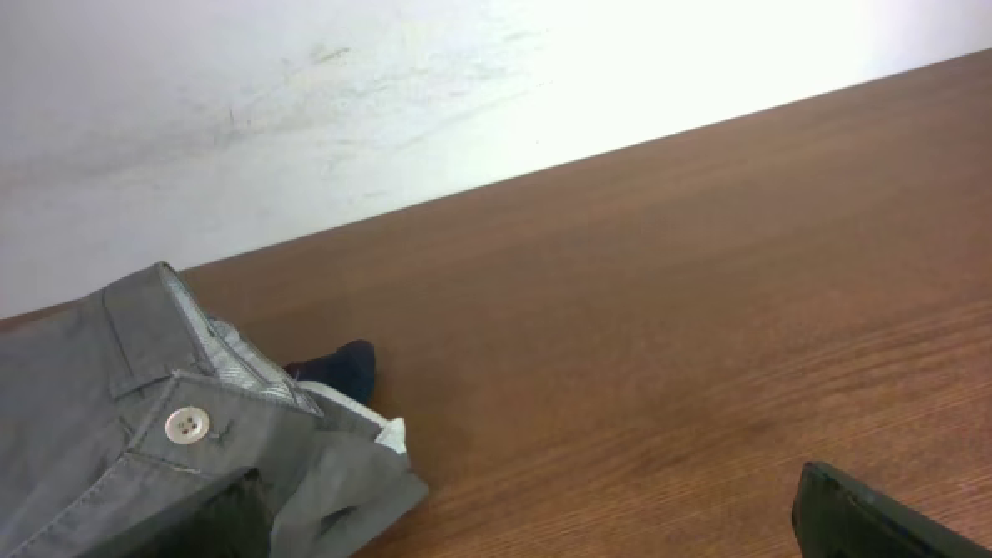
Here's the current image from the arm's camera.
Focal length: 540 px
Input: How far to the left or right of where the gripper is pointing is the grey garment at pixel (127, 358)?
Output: left: 22.1cm
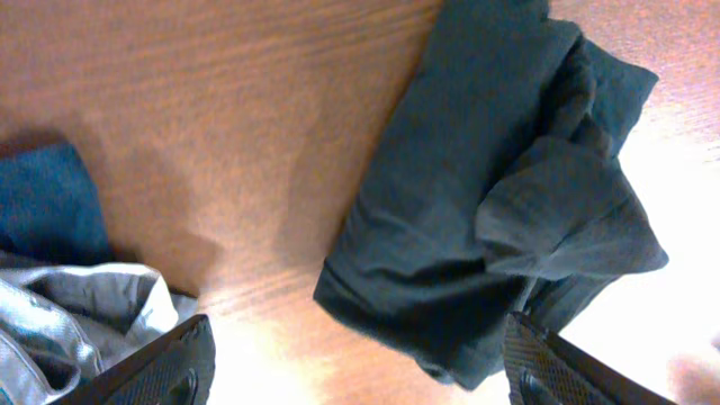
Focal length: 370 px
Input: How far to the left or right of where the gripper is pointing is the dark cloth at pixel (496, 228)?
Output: right: 6.8cm
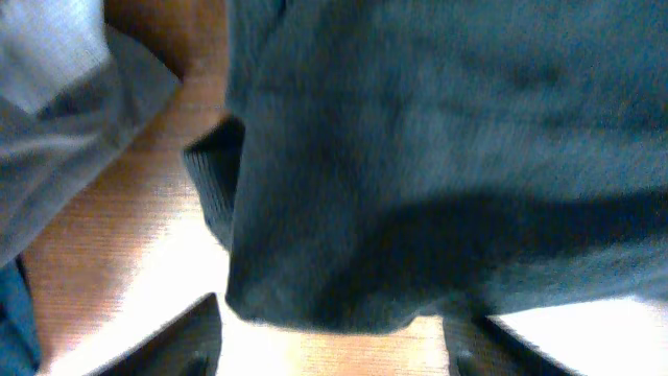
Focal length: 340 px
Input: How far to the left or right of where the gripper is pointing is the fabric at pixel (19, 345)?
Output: left: 12.4cm
